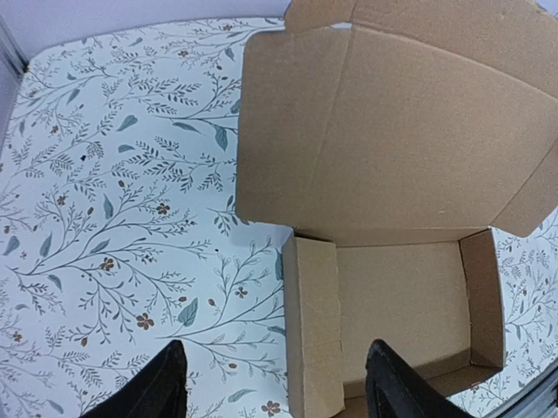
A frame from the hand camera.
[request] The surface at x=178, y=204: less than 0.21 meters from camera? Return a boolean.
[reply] false
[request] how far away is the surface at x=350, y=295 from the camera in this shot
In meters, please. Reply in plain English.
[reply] From the lens, the surface at x=350, y=295 is about 0.319 meters away.
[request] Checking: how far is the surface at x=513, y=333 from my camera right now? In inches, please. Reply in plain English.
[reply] The surface at x=513, y=333 has a depth from the camera of 12.9 inches.
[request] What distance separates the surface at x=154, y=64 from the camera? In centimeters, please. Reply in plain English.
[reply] The camera is separated from the surface at x=154, y=64 by 38.6 centimeters.
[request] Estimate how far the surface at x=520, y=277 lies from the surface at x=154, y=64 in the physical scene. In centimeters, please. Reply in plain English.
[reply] The distance separating the surface at x=154, y=64 and the surface at x=520, y=277 is roughly 66.6 centimeters.
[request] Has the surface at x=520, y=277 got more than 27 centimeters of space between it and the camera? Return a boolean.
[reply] true
